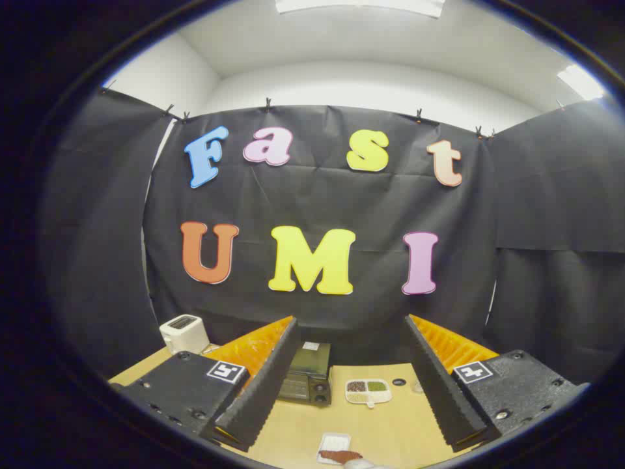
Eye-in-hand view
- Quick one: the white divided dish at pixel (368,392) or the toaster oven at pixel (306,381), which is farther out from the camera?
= white divided dish
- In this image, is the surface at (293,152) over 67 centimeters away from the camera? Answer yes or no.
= yes
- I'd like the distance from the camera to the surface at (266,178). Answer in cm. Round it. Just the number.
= 88
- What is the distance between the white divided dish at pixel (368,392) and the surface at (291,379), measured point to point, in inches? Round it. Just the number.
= 13
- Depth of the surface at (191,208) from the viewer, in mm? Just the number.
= 886
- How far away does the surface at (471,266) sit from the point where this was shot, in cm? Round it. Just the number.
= 74
